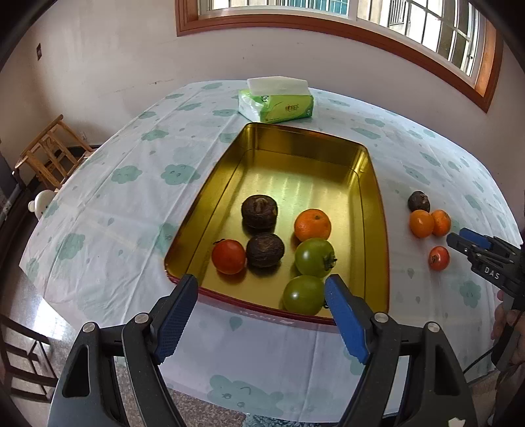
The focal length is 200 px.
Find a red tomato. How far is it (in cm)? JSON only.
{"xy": [228, 255], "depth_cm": 17.2}
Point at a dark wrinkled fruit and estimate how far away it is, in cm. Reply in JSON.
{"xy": [265, 248], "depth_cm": 17.9}
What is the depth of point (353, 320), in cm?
7.2
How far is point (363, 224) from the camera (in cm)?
22.6
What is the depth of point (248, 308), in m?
0.129
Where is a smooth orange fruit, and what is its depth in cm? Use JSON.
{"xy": [312, 223], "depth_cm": 19.0}
